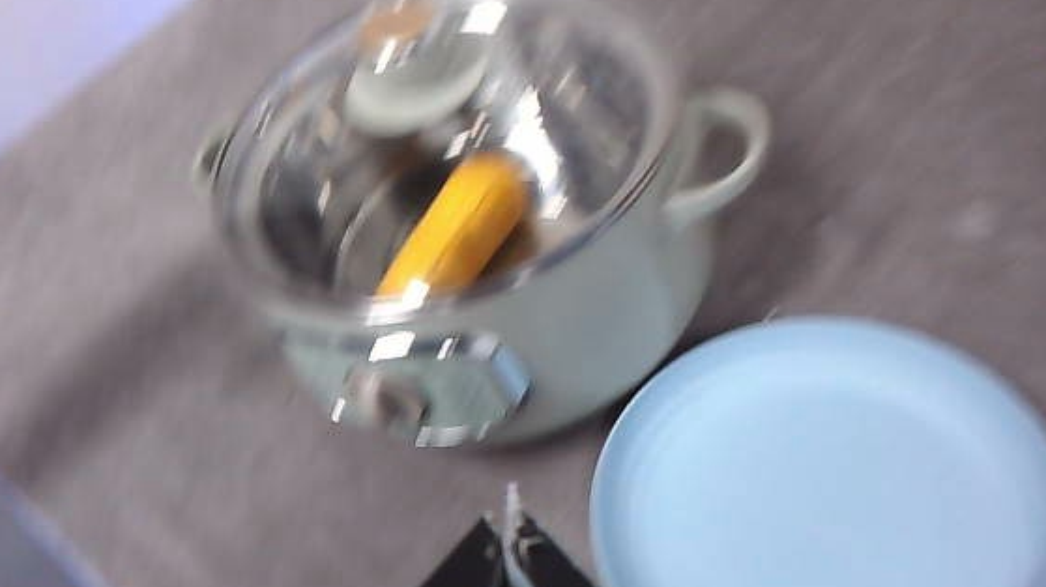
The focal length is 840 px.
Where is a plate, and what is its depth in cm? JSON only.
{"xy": [839, 516], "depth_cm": 38.4}
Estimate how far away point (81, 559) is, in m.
0.48
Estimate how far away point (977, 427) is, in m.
0.39
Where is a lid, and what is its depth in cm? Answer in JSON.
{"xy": [523, 66], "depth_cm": 47.6}
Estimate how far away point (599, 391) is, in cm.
41.2
